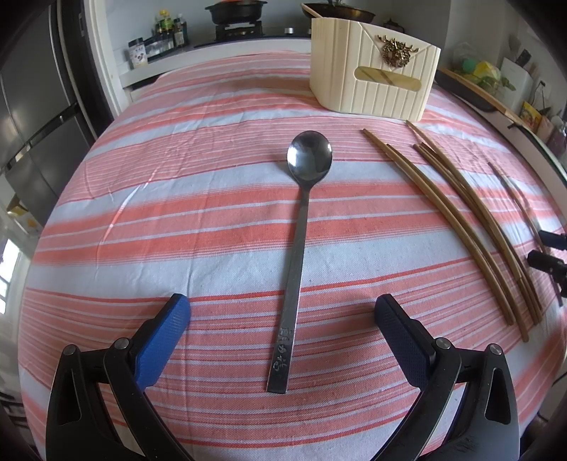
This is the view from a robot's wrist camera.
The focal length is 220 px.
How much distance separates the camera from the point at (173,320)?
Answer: 8.6 centimeters
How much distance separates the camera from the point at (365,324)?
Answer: 10.1 centimeters
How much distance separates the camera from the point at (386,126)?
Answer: 21.6 centimeters
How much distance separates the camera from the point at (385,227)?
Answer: 13.5 centimeters
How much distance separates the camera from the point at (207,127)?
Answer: 21.2 centimeters
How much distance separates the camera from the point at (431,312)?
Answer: 10.0 centimeters
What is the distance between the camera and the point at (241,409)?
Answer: 7.6 centimeters
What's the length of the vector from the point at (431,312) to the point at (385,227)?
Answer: 6.4 centimeters
